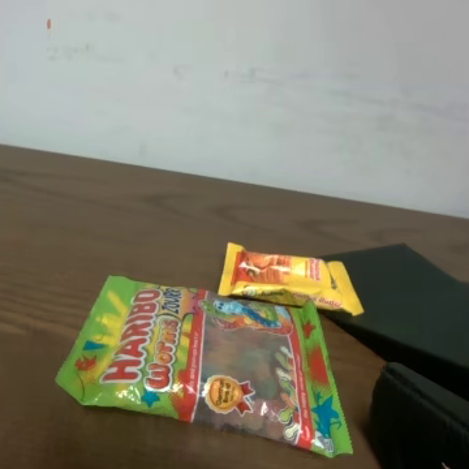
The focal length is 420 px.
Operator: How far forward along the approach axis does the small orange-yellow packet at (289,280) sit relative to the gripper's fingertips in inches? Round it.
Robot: 10
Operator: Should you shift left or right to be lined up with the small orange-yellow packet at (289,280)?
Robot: right
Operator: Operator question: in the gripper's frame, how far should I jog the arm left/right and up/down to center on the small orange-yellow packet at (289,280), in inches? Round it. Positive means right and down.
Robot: 4, 5
